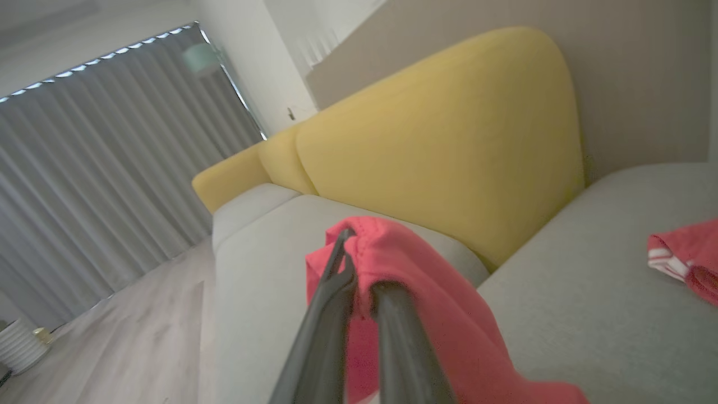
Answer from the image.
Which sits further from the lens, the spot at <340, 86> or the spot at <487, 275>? That's the spot at <340, 86>.
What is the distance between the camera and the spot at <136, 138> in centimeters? That's 283 centimetres.
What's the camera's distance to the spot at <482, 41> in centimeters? Somewhere near 50 centimetres.
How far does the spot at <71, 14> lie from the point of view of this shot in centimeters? About 245 centimetres.
